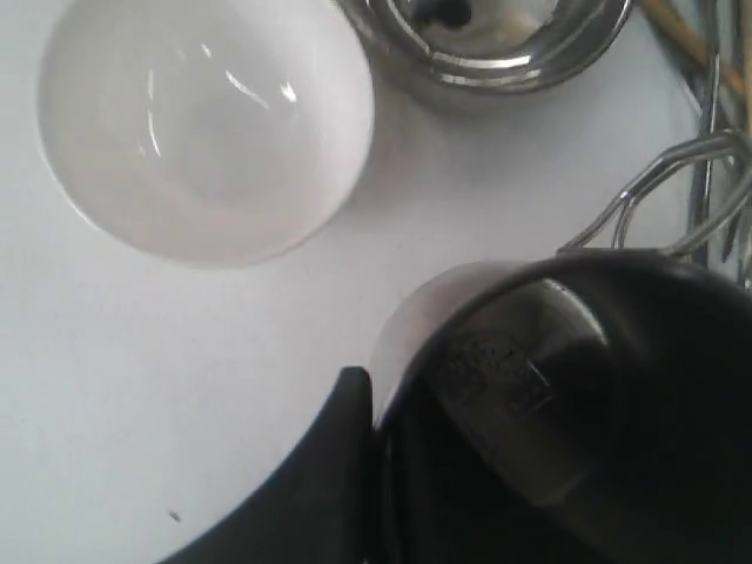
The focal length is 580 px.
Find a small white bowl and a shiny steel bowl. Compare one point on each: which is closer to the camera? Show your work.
Small white bowl: at (205, 123), depth: about 25.0 cm
Shiny steel bowl: at (498, 48), depth: about 22.7 cm
Depths: 22.7 < 25.0
Answer: shiny steel bowl
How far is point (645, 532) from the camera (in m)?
0.138
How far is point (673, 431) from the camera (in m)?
0.144
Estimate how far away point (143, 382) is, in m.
0.234
